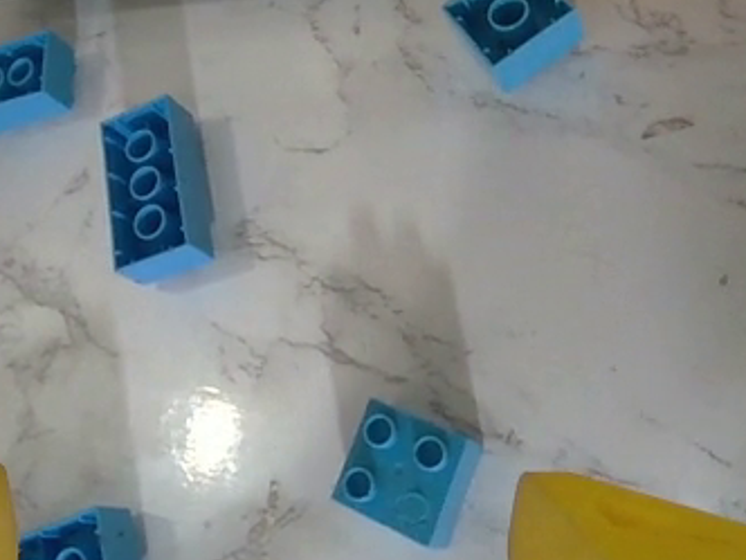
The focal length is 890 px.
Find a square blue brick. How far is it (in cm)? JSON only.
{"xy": [405, 473], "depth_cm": 25.0}
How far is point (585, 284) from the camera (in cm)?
26.5
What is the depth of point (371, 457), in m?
0.26
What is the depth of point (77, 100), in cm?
38.9
